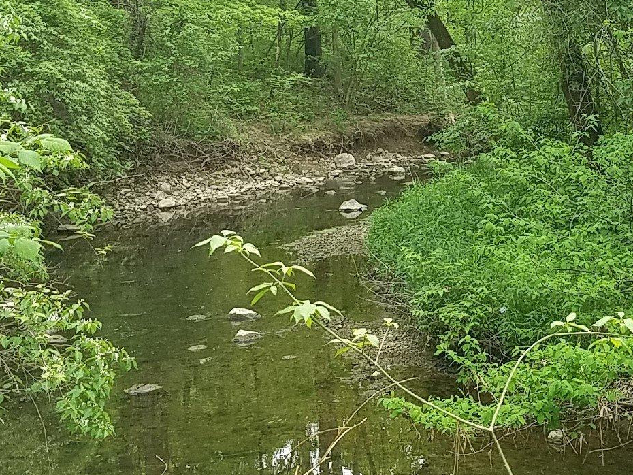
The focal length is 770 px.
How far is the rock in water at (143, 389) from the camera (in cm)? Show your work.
Endpoints: (125, 391), (162, 387)
True size ≈ 39.8 cm
Size in pixels = sqrt((162 - 125)^2 + (391 - 387)^2) = 37 px
Depth = focal length * true size / size in pixels = 770 * 39.8 / 37 = 828.3 cm
